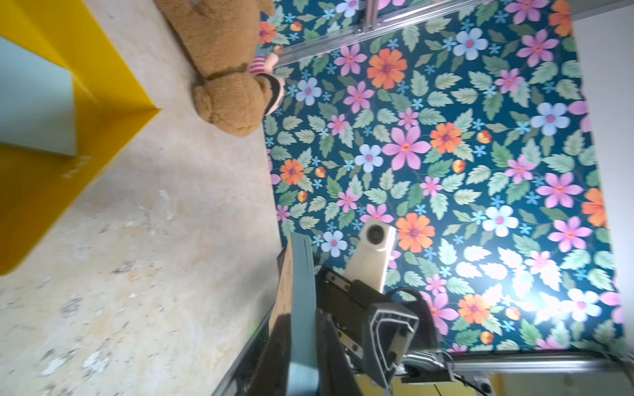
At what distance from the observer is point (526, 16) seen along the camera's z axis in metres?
0.637

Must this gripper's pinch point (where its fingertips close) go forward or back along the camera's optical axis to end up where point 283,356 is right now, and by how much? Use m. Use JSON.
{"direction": "back", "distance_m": 0.027}

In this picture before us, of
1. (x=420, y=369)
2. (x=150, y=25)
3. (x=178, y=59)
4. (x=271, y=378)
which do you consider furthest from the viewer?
(x=420, y=369)

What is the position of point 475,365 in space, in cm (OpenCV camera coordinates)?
(52.9, 48.5, 68.7)

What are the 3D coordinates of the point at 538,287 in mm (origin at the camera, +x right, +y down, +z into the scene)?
(703, 249, 667)

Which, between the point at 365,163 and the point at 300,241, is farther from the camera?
the point at 365,163

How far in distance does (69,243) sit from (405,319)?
12.18 inches

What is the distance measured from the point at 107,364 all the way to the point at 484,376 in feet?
3.152

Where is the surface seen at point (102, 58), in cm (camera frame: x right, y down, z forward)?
(-19.5, -12.6, 21.1)

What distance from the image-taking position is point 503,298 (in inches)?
27.12

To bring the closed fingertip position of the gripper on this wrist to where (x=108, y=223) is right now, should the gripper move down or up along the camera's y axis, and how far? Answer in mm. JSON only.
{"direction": "up", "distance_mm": 26}

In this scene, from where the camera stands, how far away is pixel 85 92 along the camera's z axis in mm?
230

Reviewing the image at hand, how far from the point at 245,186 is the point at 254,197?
59 millimetres

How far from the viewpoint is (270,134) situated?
0.823 meters

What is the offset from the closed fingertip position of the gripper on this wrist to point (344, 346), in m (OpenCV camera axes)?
(0.039, 0.091, 0.131)

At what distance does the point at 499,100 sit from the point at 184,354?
959 mm

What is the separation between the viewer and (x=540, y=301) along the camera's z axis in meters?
0.668

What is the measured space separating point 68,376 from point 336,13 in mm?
844

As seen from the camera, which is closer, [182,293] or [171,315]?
[171,315]

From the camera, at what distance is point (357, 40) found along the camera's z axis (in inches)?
28.38

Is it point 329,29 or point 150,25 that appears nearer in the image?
point 150,25

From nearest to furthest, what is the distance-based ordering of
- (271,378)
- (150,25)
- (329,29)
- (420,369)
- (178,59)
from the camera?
(271,378), (150,25), (178,59), (420,369), (329,29)

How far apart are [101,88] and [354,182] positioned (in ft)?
2.179

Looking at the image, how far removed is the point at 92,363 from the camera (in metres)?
0.205

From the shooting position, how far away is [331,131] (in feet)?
2.548

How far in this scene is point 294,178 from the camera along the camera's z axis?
0.816 metres

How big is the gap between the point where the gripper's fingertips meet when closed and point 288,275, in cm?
3.3
